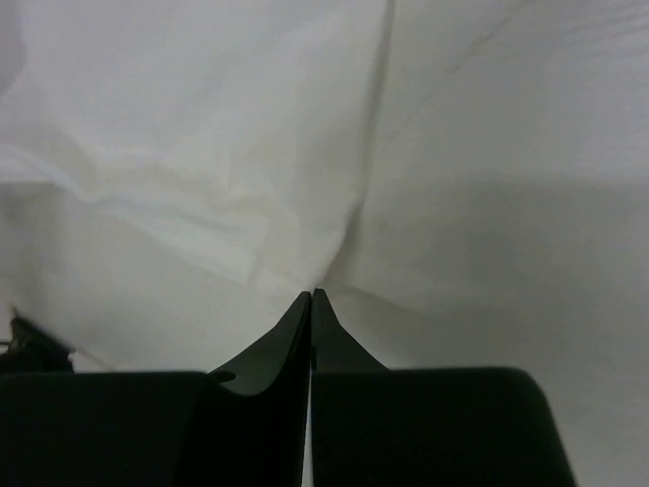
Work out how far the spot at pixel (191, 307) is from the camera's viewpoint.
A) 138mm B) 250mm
B)
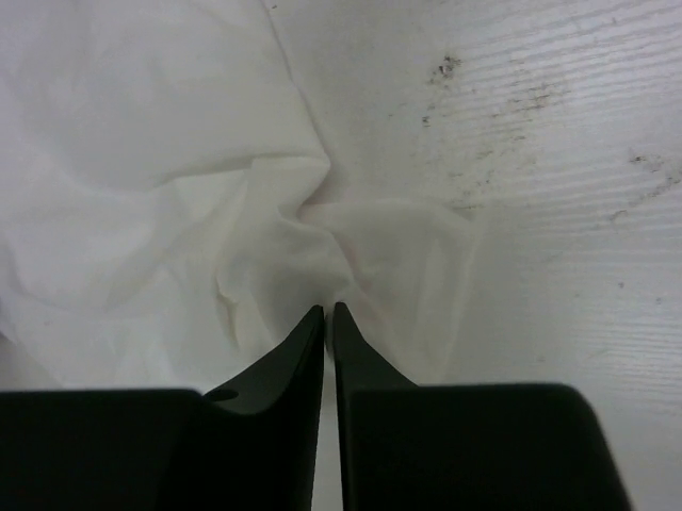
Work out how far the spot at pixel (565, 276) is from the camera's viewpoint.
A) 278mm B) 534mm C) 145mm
C)
